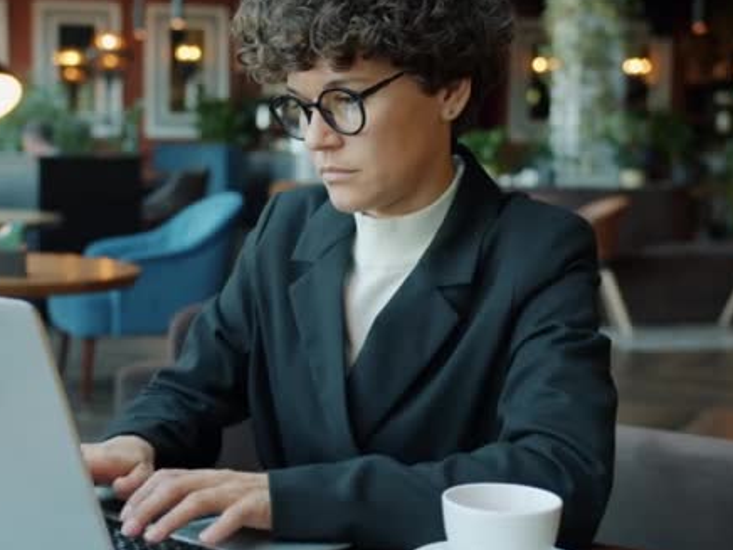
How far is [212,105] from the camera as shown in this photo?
1513 centimetres

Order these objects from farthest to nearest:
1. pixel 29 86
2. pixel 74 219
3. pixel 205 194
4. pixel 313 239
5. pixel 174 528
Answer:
pixel 205 194, pixel 29 86, pixel 74 219, pixel 313 239, pixel 174 528

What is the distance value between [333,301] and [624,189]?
7.71 m

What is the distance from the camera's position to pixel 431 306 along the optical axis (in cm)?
145

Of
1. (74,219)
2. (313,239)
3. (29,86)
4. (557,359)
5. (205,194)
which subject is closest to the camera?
(557,359)

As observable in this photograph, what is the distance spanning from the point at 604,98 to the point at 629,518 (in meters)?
8.01

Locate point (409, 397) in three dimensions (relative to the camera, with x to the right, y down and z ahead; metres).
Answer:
(0.05, 0.14, 1.48)

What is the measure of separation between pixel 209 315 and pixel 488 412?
0.41 metres

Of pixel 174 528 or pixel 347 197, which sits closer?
pixel 174 528

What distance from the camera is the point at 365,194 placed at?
1379mm

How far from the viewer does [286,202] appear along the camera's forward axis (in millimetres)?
1674

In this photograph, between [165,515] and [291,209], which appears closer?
[165,515]

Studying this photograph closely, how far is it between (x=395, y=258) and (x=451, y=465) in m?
0.34

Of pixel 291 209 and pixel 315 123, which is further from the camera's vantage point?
pixel 291 209

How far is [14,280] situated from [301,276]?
108 inches

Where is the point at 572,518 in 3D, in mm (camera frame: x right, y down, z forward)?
(202, 239, 1240)

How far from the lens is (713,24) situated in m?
18.8

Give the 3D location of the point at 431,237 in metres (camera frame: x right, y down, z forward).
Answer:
(0.08, -0.04, 1.51)

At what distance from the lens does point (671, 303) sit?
849 cm

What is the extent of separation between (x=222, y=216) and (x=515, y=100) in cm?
1451

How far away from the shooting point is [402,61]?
1.37m

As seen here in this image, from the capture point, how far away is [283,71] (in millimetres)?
1425

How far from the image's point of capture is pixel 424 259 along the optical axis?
147cm
